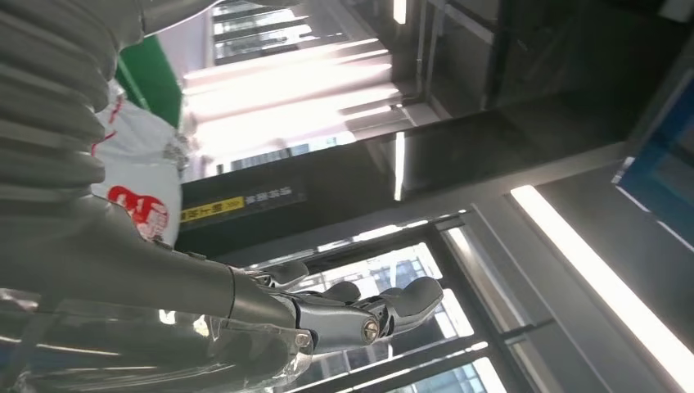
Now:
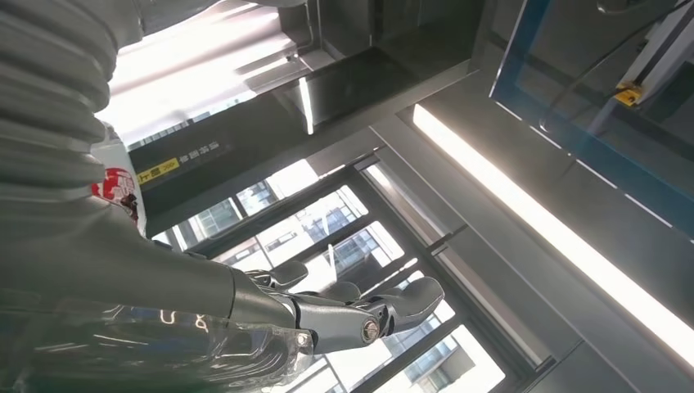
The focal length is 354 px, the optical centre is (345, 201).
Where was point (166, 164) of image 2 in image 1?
[230, 201]
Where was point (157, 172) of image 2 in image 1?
[219, 208]
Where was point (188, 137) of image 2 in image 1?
[261, 176]
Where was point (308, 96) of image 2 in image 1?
[403, 154]
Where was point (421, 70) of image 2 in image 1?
[551, 146]
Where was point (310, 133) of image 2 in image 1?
[397, 198]
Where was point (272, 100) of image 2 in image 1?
[364, 151]
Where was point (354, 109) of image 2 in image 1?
[458, 180]
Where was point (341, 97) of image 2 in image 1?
[444, 162]
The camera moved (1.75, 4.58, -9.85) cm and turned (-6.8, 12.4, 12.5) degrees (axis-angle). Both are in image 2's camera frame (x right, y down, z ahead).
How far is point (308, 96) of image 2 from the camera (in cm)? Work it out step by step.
Same point in image 1: (403, 154)
Lens distortion: small
With the camera's turn undone = (403, 154) rotated by (6.8, -12.4, -12.5) degrees = (310, 108)
Parallax in y = 108 - 96 = 12 px
Pixels from centre = 108 - 201 = -93 px
Depth = (focal length × move down - pixels from centre × move ahead) / parallax = (354 × 4.58 - (-93) × (-9.85)) / 12 = (1621.32 - 916.05) / 12 = 705.27 / 12 = 58.8 cm
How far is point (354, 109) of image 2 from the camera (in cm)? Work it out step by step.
Same point in image 1: (458, 180)
Lens distortion: small
With the camera's turn undone = (458, 180) rotated by (6.8, -12.4, -12.5) degrees = (368, 124)
Parallax in y = 124 - 109 = 15 px
Pixels from centre = 124 - 201 = -77 px
Depth = (focal length × move down - pixels from centre × move ahead) / parallax = (354 × 4.58 - (-77) × (-9.85)) / 15 = (1621.32 - 758.45) / 15 = 862.87 / 15 = 57.5 cm
